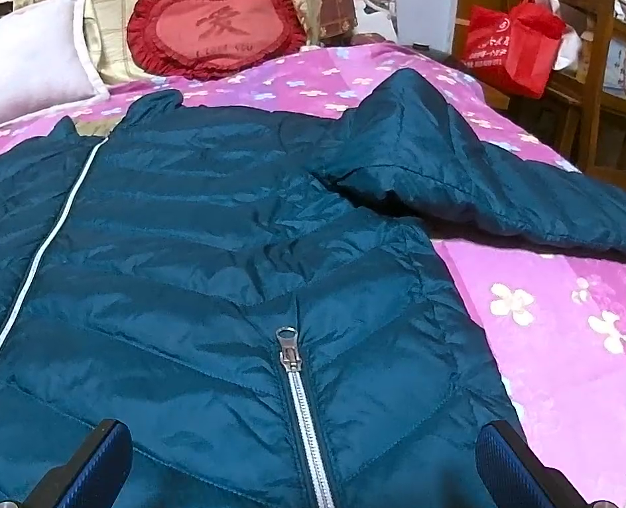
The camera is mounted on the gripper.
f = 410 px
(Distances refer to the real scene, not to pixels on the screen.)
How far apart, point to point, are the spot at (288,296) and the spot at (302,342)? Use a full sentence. In the real scene, the spot at (288,296) and the spot at (302,342) are separated by 3.3 centimetres, point to point.
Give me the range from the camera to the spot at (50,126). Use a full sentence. From the viewpoint of this photo, the spot at (50,126) is 59.5 centimetres away.
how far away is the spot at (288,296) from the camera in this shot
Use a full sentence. Seen from the camera, the spot at (288,296) lies at a depth of 22.5 centimetres.
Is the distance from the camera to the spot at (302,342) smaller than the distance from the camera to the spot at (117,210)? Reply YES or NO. YES
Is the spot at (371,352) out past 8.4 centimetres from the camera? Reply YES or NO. YES
